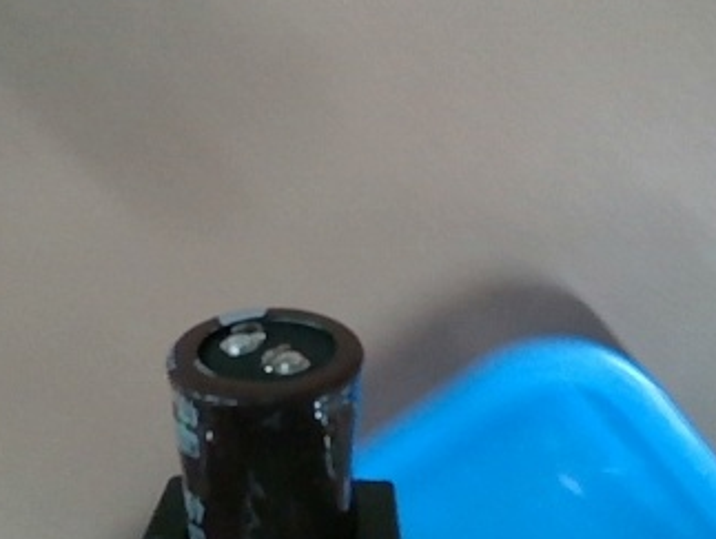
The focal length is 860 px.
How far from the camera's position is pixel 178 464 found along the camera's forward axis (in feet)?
1.05

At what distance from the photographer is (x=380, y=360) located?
30.0 centimetres

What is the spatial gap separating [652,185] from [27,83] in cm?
20.6

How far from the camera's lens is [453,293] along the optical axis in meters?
0.29

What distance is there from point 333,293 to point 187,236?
0.175 ft

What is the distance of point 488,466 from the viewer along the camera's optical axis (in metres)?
0.31

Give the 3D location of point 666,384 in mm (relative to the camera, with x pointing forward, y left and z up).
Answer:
(297, -105, -39)

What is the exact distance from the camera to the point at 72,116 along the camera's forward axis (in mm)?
280

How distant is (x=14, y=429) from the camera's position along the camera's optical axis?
0.32 metres

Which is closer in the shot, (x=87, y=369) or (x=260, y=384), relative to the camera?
(x=260, y=384)

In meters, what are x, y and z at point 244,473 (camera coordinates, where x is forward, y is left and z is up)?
(0.124, 0.016, -0.029)

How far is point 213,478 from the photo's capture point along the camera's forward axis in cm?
12.6

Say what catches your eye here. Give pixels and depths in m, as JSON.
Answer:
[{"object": "dark brown electrolytic capacitor", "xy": [267, 511], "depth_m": 0.127}]

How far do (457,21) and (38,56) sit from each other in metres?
0.14

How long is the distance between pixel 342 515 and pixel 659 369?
19.1 cm

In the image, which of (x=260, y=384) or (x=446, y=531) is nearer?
(x=260, y=384)

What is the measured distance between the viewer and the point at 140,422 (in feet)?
1.03

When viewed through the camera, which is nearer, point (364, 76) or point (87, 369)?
point (364, 76)
